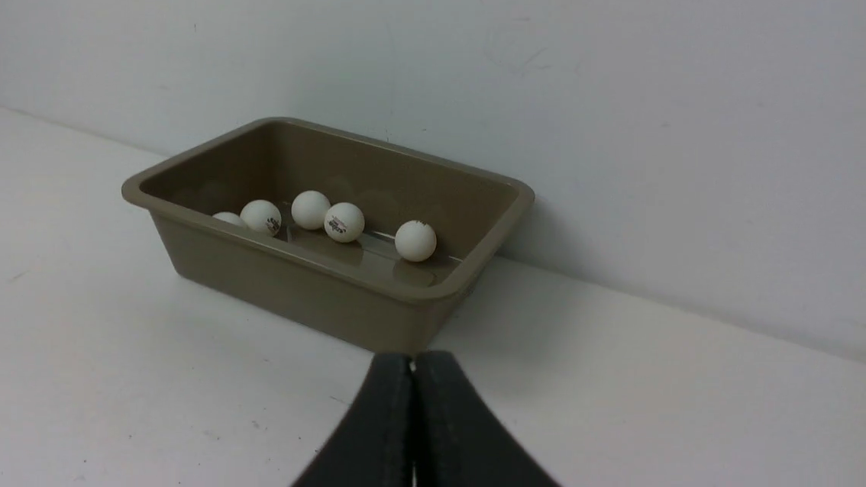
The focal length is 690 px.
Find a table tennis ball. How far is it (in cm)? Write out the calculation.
Position in the image: (344, 217)
Opposite edges: (324, 222), (364, 222)
Span in pixels = 364 - 324 = 40 px
Real span ≈ 3.9 cm
Distance = focal length * real span / span in pixels = 690 * 3.9 / 40 = 67.3 cm
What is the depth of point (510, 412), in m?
0.507
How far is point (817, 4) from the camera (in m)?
0.499
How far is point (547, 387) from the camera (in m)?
0.533
